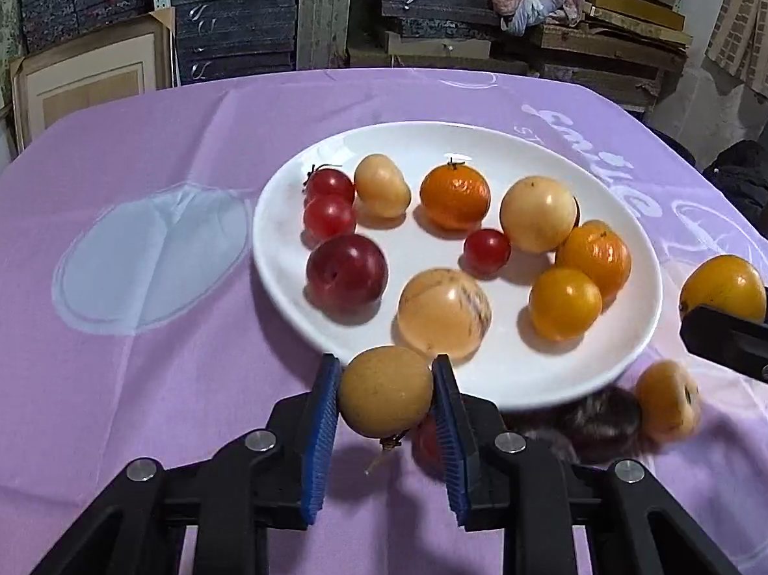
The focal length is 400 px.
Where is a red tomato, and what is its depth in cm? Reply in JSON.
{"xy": [487, 248], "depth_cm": 22.9}
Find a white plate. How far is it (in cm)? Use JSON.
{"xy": [516, 368], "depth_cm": 19.3}
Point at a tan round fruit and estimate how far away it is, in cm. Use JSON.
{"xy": [538, 207], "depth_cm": 21.1}
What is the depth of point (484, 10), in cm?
110.5
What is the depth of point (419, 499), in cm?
15.2
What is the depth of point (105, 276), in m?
0.233
